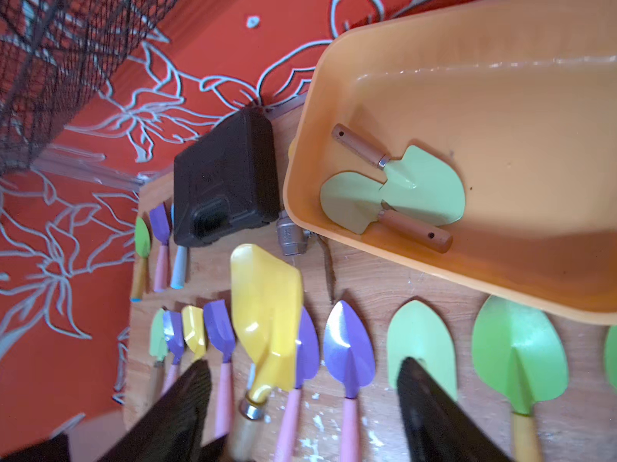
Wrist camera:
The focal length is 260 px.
Q1. What's the as-the-crow-flies distance from the surface at (499, 192) to the box at (544, 168)?
A1. 4.2cm

Q2. What's the as-the-crow-flies distance from the surface at (100, 346) to the surface at (452, 315)?
A2. 81.3cm

Q3. What's the as-the-crow-flies distance from the surface at (589, 288) to the surface at (306, 169)?
A3. 31.5cm

Q4. What's the as-the-crow-flies distance from the surface at (441, 207) to the surface at (76, 208)?
A4. 84.0cm

Q5. Does the surface at (100, 346) appear closer to the camera than the surface at (441, 207) in this picture? Write 1 for yes and 0 for no.
A5. 0

Q6. depth from camera for the surface at (76, 208)
A6. 66.4cm

